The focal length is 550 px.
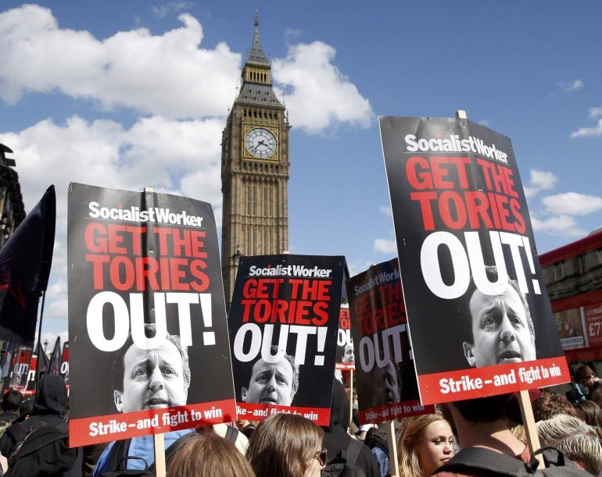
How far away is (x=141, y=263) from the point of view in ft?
11.3

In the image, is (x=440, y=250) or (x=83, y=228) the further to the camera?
(x=83, y=228)

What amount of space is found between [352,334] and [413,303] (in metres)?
2.51

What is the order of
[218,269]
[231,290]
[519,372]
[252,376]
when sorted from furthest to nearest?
1. [231,290]
2. [252,376]
3. [218,269]
4. [519,372]

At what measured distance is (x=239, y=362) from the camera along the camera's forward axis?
5.12 meters

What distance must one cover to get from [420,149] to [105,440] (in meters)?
2.22

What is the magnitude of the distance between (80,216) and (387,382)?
2567 mm

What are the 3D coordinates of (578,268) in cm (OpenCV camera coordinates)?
(490, 53, 980)

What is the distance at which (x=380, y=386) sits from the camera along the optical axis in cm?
436

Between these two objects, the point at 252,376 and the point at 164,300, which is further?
the point at 252,376

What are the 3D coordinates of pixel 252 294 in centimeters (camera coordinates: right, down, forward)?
(-48, 55, 542)

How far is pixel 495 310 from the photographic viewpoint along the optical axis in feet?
8.24

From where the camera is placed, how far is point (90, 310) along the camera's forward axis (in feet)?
10.2

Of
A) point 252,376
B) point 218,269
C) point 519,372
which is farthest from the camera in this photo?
point 252,376

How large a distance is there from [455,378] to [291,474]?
0.79m

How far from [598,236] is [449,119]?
26.2 ft

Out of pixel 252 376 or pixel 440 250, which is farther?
pixel 252 376

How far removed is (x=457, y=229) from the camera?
261 cm

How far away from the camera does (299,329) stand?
5.11 meters

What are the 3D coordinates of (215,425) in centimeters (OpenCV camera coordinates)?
(-58, 128, 377)

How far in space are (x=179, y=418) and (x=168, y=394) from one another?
0.48 feet

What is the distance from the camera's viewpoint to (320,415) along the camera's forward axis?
15.3ft

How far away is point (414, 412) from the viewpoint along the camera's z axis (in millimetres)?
4055
